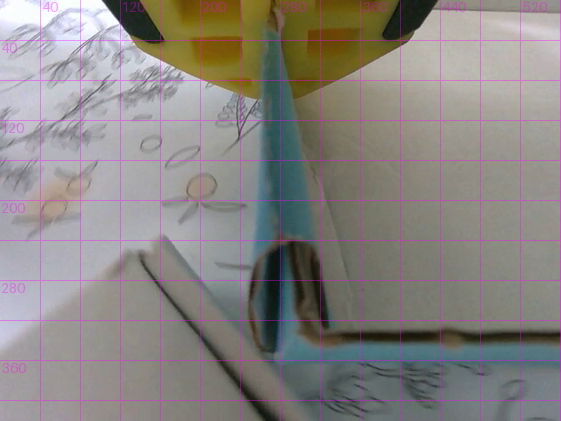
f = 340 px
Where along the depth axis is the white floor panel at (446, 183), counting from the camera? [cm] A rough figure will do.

10

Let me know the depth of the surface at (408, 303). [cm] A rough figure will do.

8

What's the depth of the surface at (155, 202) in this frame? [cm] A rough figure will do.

9

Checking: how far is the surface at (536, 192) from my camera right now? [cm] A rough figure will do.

10

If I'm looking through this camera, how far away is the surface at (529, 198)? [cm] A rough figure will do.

10

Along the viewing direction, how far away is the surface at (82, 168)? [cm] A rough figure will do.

10

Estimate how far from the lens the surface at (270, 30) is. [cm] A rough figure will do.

6

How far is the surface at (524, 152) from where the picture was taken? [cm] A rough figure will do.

10

